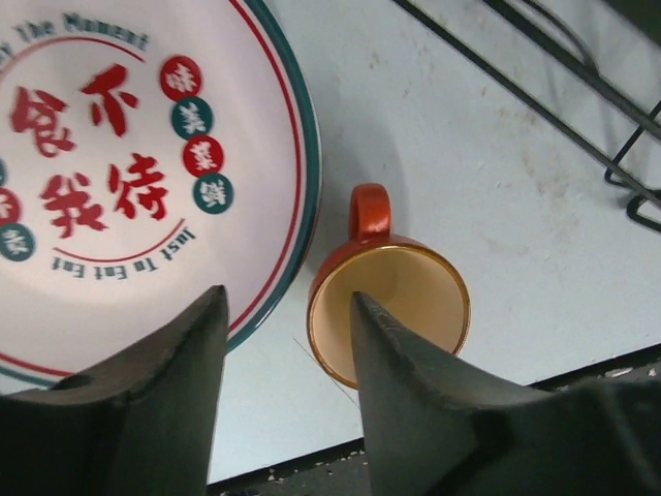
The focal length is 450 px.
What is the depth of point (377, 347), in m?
0.100
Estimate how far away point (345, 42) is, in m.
0.195
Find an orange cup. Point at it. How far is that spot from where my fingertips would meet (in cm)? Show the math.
Where the fingertips would meet: at (284, 302), depth ≈ 14.9 cm
Orange cup: at (419, 295), depth ≈ 17.1 cm
Ahead = object depth - fingertip depth = 17.1 - 14.9 = 2.2 cm
Right of the fingertips ≈ 5.2 cm
Down from the fingertips ≈ 0.0 cm
Total distance = √(ahead² + right² + down²) = √(2.2² + 5.2² + 0.0²) = 5.6 cm
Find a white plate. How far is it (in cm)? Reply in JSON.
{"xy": [59, 155], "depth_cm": 19.2}
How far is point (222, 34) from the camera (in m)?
0.172
